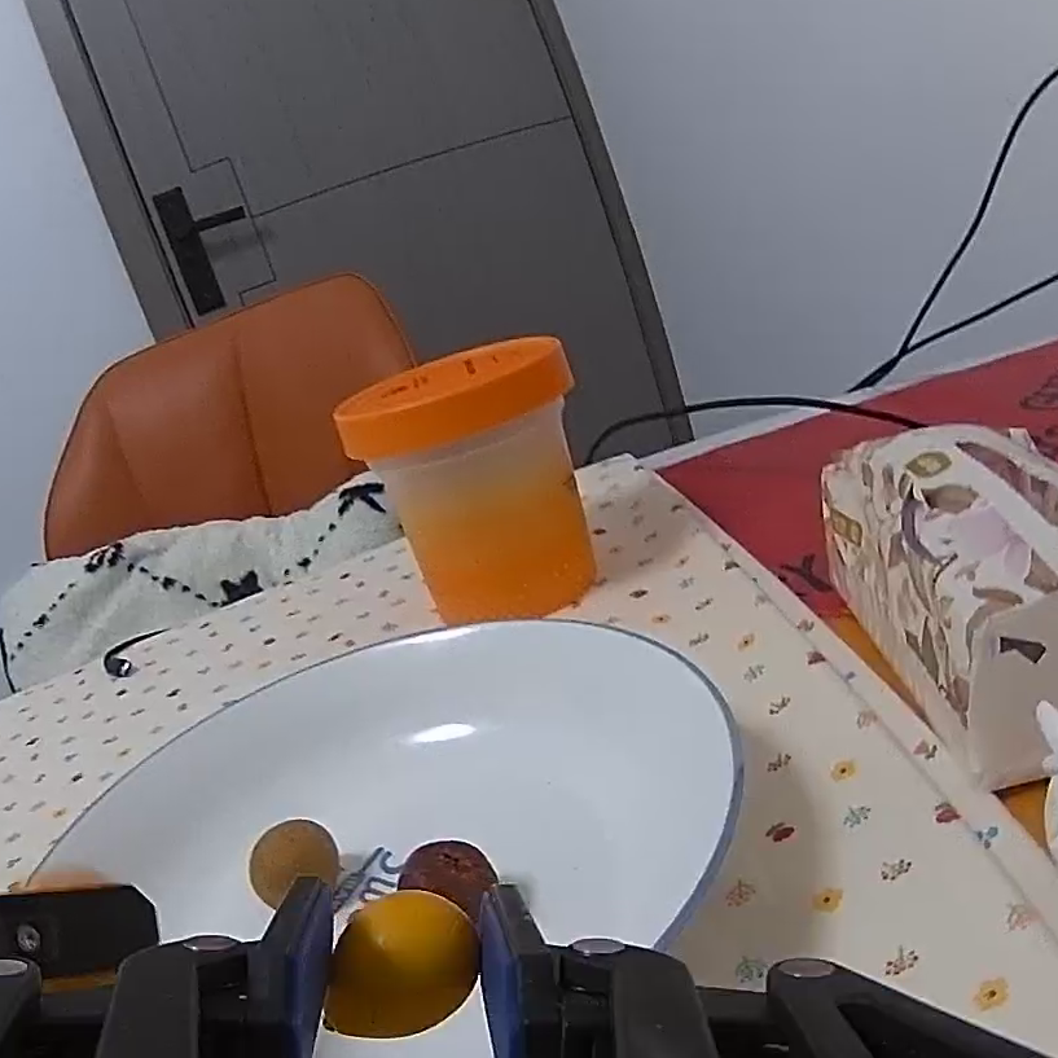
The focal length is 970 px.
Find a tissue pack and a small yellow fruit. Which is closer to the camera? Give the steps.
Tissue pack: at (1000, 578), depth ≈ 20.4 cm
Small yellow fruit: at (402, 975), depth ≈ 12.0 cm
Compare the depths: 12.0 < 20.4
Answer: small yellow fruit
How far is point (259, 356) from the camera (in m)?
0.963
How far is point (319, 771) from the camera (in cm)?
32.0
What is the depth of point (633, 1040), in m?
0.078
